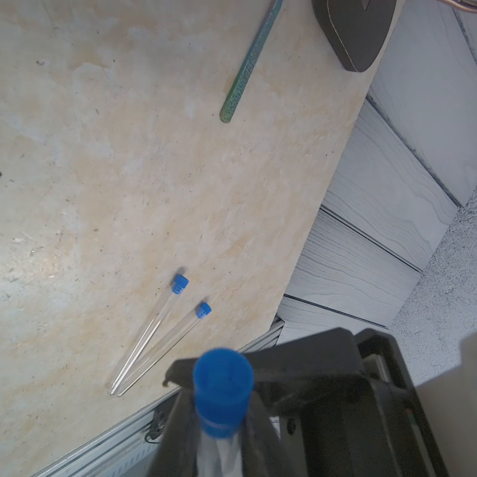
Question: If someone wrongly assumed the blue cap near 219,418 and the test tube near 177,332 were equally far from the camera, would they overestimate or underestimate how big the test tube is compared with the blue cap near 219,418?
Answer: underestimate

Question: Should the photographer's focus distance for the blue cap near 219,418 be set nearer or farther compared with that for the test tube?
Answer: nearer

